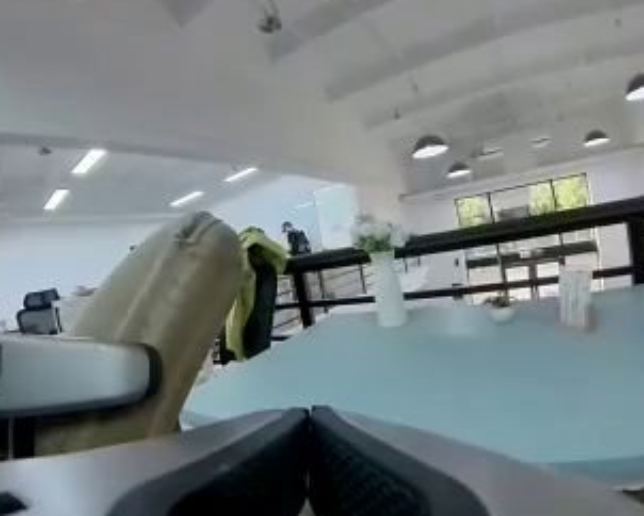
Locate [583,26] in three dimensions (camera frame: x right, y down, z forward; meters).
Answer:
(3.695, -3.233, 3.207)

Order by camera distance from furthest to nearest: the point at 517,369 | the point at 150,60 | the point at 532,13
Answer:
the point at 532,13 > the point at 150,60 > the point at 517,369

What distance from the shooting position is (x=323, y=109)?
17.082ft

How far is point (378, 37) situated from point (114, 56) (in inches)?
126.80

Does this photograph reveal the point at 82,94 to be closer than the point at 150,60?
Yes

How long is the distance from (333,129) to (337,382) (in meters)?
5.436

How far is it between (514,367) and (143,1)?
12.284 ft

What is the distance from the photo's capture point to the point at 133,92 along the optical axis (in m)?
2.842

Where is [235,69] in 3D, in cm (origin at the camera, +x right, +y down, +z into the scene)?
(-113.3, -249.3, 380.8)

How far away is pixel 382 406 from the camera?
0.529 metres

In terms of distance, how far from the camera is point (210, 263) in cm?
15.7

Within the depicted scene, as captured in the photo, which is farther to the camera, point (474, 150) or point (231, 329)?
point (474, 150)

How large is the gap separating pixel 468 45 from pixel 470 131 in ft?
8.481

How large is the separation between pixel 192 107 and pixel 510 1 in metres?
4.186

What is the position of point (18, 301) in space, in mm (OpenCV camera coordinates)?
(-5295, 786, 4342)

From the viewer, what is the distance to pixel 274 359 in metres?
0.870

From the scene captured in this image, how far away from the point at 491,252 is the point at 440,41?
15.795 ft

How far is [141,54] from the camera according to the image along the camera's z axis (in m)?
2.826

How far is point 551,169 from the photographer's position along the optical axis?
593.4cm

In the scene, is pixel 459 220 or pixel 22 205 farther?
pixel 459 220

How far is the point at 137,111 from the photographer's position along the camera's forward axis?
9.569 feet

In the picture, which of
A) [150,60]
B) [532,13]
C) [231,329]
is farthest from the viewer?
[532,13]

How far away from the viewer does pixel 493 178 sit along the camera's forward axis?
664.0 centimetres
